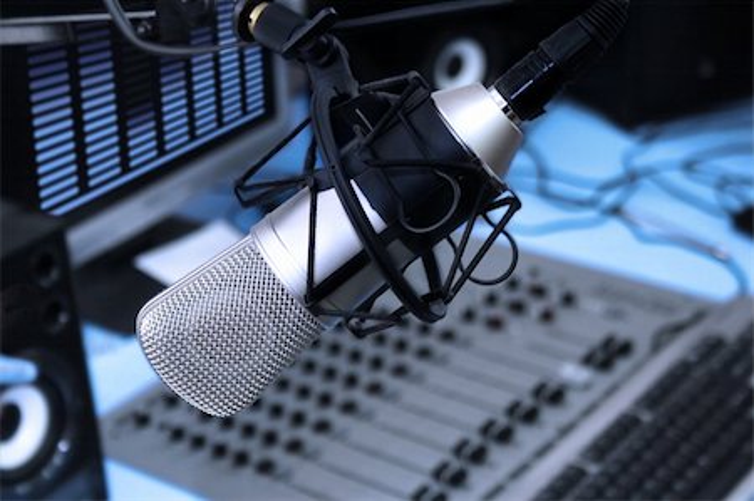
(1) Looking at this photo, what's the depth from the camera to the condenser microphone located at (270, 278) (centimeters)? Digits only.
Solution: 59
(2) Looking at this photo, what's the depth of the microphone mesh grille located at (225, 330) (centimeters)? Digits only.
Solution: 60
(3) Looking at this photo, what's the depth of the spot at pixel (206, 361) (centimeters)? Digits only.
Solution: 60
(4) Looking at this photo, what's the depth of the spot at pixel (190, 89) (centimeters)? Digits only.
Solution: 77
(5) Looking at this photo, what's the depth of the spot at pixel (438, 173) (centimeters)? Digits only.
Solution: 58
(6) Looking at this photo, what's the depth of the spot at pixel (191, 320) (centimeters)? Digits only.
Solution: 60
